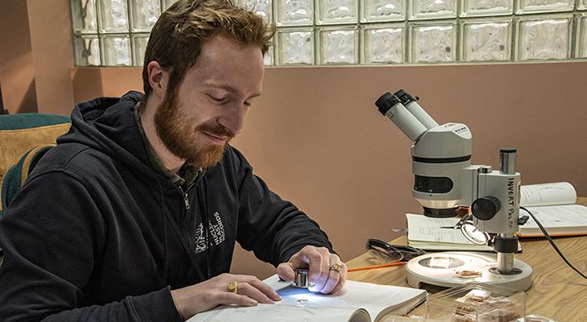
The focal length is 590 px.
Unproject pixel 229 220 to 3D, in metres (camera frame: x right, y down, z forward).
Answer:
(-0.16, 0.15, 1.47)

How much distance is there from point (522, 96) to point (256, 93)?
1.17 m

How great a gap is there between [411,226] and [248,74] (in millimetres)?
662

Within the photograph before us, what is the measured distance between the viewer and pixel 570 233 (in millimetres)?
1571

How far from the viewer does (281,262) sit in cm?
141

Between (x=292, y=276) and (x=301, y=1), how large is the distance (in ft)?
4.83

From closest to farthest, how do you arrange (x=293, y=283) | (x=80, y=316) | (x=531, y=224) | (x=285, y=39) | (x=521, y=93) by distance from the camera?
(x=80, y=316), (x=293, y=283), (x=531, y=224), (x=521, y=93), (x=285, y=39)

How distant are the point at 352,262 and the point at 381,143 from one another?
98 cm

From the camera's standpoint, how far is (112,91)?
2838 millimetres

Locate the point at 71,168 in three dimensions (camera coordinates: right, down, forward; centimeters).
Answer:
(-42, 1, 112)

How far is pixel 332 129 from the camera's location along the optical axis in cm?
240

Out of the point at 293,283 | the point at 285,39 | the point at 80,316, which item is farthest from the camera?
the point at 285,39

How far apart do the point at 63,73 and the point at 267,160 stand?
119 centimetres

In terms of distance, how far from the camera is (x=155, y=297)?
3.46ft

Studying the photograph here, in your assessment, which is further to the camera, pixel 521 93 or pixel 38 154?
pixel 521 93

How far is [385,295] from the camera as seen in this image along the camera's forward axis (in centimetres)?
114

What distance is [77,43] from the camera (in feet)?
9.58

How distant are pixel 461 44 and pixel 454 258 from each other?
1049 mm

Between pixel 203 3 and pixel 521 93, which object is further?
pixel 521 93

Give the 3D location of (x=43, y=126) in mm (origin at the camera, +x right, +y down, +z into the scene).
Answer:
(-1016, -139, 2381)

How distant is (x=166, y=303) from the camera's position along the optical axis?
104 centimetres

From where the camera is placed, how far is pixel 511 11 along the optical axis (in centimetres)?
204
